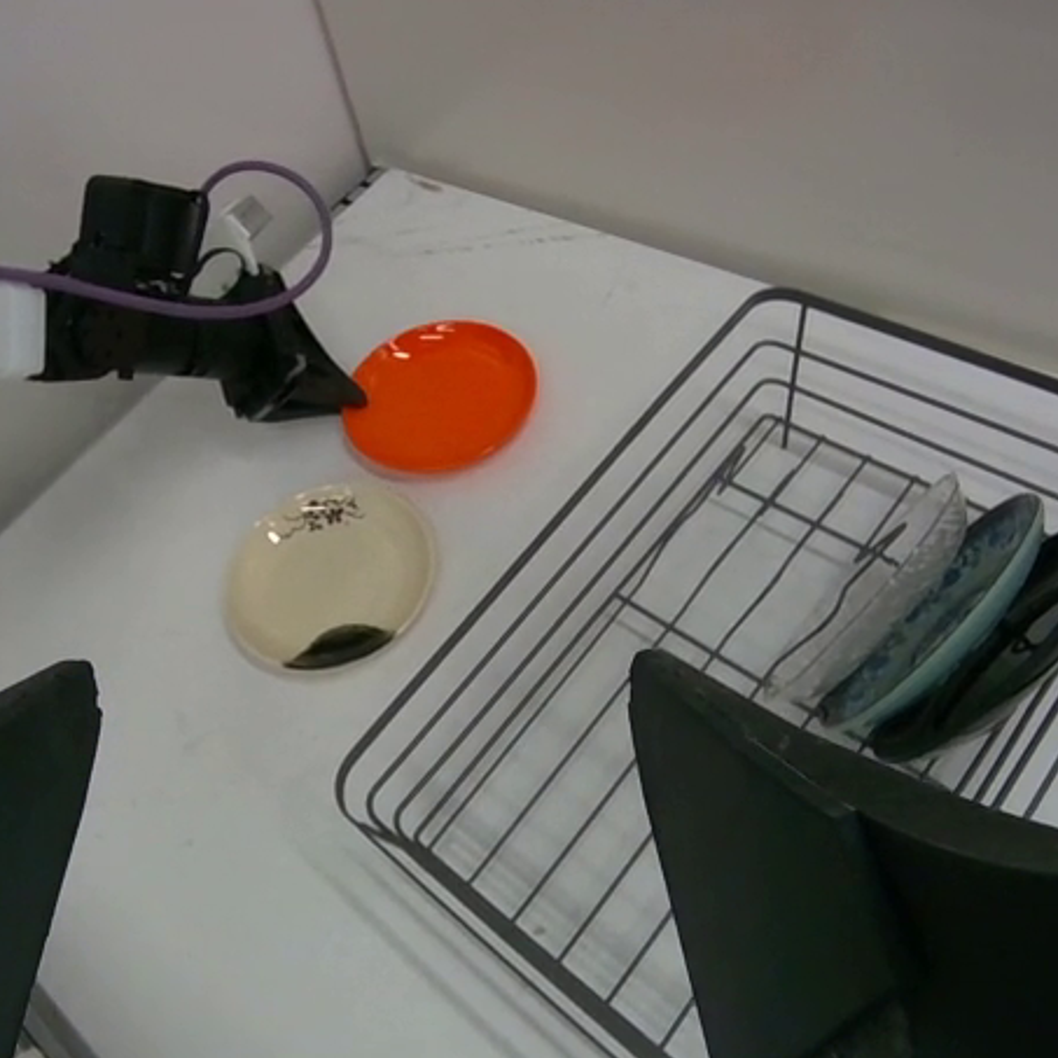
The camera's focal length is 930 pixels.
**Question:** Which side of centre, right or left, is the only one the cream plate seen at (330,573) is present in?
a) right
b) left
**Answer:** b) left

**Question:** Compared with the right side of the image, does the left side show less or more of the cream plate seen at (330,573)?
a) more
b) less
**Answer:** a) more

